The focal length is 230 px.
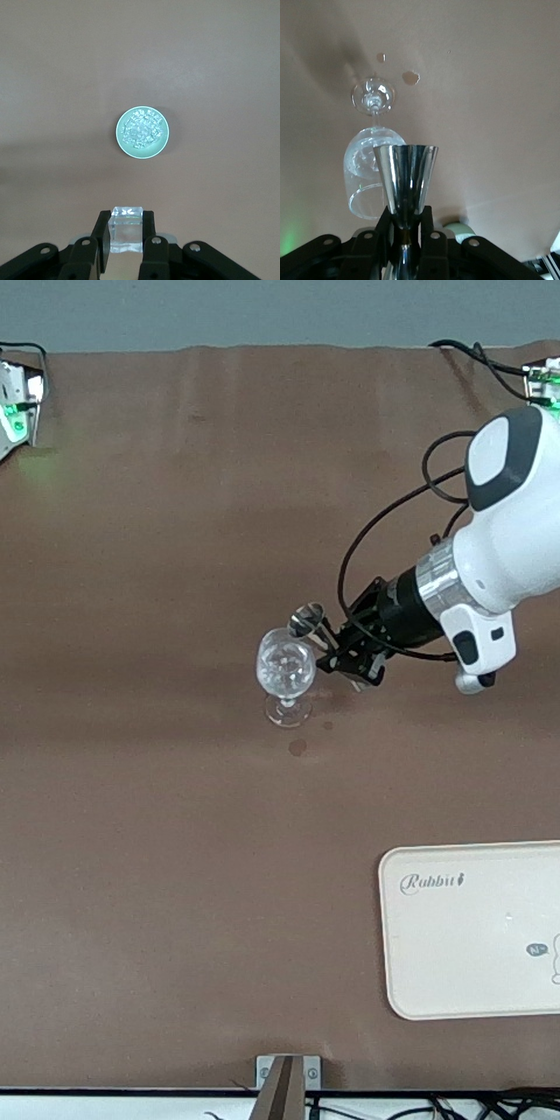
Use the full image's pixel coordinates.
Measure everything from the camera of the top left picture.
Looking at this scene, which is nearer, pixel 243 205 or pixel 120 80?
pixel 120 80

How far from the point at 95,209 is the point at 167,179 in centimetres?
23.1

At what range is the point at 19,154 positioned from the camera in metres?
0.639

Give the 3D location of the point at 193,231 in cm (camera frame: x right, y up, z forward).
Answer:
(16.4, -27.9, 68.0)

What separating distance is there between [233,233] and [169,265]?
0.677 meters

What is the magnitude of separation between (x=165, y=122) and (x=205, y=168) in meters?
0.188

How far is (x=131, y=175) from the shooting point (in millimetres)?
649

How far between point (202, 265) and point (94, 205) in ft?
1.986

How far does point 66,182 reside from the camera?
0.653m

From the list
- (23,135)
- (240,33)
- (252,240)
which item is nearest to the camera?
(240,33)

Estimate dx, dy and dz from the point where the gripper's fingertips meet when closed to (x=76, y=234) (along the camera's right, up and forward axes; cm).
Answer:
(-18.4, -22.8, 51.9)

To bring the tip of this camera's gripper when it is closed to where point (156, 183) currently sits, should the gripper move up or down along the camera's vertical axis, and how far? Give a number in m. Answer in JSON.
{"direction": "down", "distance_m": 0.065}

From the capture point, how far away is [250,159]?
64.0cm

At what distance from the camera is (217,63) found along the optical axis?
1.951 feet

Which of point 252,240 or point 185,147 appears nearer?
point 185,147

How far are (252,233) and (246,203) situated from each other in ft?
0.333

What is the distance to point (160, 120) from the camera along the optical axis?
1.920 feet

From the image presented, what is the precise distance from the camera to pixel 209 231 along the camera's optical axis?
2.232 ft

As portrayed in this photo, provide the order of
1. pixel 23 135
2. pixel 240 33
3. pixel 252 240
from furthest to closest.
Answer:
pixel 252 240
pixel 23 135
pixel 240 33

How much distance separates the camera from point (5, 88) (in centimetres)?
60.7

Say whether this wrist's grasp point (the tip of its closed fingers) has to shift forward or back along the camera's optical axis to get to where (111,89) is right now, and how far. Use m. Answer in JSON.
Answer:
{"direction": "forward", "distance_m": 0.444}

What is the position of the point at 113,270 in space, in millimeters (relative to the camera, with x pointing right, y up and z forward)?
(-84, -414, 707)

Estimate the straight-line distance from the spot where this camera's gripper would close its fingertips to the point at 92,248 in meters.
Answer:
0.055

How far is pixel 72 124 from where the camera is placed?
624 millimetres

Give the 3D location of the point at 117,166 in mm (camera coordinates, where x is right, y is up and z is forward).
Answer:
(-62, -77, 644)

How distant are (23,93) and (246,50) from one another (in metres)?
0.607
